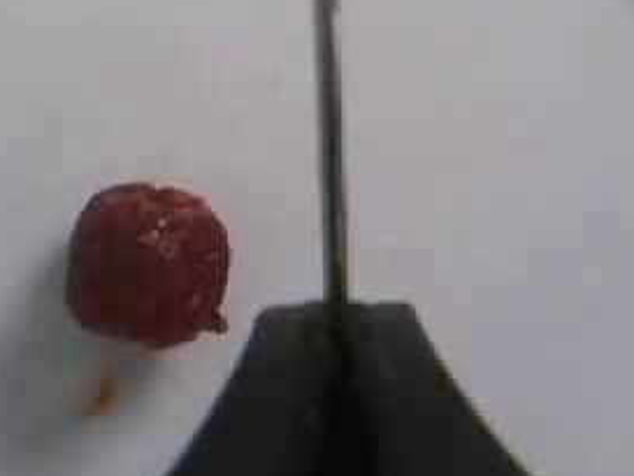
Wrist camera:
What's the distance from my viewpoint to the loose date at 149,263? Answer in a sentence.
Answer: The z-distance from the camera to the loose date at 149,263 is 0.176 m.
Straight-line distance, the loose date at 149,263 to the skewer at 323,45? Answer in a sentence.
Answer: The segment joining the loose date at 149,263 and the skewer at 323,45 has a length of 0.055 m.
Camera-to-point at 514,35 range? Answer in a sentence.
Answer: The point at 514,35 sits 0.214 m from the camera.
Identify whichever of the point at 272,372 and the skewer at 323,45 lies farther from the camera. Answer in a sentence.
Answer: In this photo, of the point at 272,372 and the skewer at 323,45, the more distant one is the skewer at 323,45.
